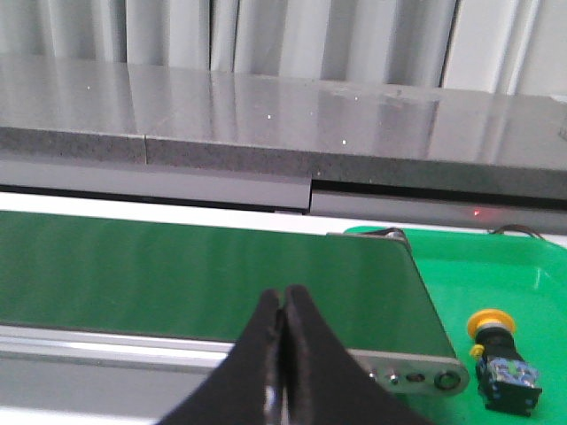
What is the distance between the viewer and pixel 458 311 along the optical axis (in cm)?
43.3

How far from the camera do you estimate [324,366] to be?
0.251ft

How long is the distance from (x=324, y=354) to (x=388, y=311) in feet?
0.819

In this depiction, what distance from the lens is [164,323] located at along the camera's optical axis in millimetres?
290

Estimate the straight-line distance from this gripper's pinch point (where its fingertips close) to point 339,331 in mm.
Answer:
188

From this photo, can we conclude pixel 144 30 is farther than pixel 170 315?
Yes

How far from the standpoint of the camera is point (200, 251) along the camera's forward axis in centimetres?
37.4

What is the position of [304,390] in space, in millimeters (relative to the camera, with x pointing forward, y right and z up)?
(71, 3, -30)

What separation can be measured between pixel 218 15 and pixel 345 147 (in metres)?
0.634

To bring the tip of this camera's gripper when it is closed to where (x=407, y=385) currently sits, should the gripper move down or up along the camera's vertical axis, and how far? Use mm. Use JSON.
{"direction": "down", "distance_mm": 84}

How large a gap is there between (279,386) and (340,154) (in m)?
0.495

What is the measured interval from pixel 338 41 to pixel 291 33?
11.9 cm

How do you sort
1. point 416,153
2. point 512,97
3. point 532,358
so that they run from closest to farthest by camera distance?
point 532,358 → point 416,153 → point 512,97

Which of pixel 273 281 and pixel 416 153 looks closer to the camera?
pixel 273 281

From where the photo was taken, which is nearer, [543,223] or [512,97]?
[543,223]

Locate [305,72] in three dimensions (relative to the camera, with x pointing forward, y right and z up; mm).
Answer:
(1086, 46, 328)

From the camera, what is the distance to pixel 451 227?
0.591 metres

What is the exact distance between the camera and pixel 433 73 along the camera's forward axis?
1053 millimetres

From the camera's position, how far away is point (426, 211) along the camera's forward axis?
0.588 m

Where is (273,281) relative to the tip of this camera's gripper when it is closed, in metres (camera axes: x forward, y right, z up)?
(0.225, -0.011, -0.030)

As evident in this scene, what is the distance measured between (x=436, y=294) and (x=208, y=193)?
0.318 metres

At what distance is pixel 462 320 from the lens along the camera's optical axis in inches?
16.55

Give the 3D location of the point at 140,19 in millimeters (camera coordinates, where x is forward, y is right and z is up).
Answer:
(1045, -350, 441)

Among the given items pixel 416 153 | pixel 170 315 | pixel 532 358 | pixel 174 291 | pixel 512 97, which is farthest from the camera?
pixel 512 97

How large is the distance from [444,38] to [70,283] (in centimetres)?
98.3

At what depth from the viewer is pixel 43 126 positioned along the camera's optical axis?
581 millimetres

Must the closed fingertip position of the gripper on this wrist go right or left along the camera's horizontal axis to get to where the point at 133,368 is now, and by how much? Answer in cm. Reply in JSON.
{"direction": "left", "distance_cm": 10.4}
